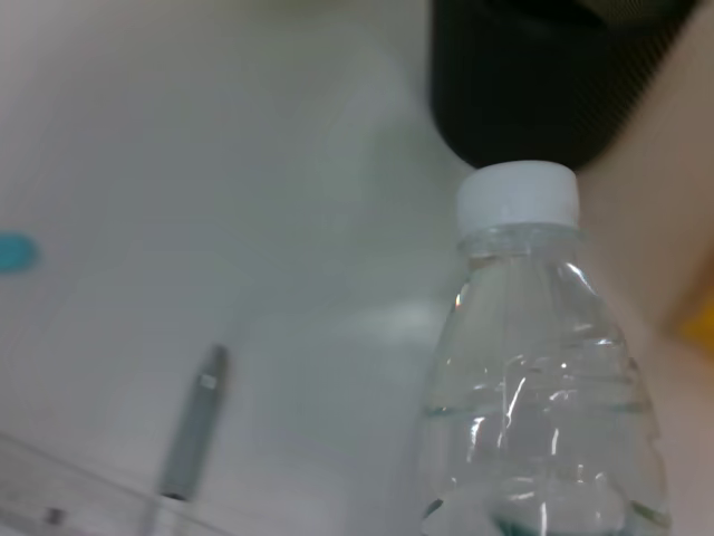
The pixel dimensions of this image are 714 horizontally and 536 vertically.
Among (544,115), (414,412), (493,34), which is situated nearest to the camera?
(493,34)

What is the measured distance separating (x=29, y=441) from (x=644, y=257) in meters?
0.246

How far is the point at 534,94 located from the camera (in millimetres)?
207

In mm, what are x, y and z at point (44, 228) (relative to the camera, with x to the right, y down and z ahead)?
(-133, -17, 283)

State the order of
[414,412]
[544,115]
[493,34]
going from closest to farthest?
[493,34]
[544,115]
[414,412]

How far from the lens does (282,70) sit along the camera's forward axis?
11.44 inches

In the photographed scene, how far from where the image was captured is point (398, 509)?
0.245 meters

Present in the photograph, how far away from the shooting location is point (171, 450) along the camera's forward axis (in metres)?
0.256

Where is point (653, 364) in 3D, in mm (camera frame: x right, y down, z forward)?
(106, 35, 250)

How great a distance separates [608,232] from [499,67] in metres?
0.095

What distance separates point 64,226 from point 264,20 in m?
0.122

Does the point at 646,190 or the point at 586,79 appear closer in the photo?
the point at 586,79

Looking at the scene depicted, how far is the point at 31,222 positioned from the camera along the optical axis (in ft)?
0.932

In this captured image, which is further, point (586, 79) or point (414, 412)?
point (414, 412)

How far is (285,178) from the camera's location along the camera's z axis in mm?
280

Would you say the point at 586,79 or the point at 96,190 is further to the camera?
the point at 96,190

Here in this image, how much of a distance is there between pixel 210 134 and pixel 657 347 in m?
0.196

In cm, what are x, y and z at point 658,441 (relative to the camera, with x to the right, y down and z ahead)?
(10.5, 6.1, 24.3)

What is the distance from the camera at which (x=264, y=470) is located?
252mm

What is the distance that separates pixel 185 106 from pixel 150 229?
0.056 meters

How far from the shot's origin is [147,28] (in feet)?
0.984

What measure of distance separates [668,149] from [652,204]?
0.024 m

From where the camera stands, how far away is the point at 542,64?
19.1 cm
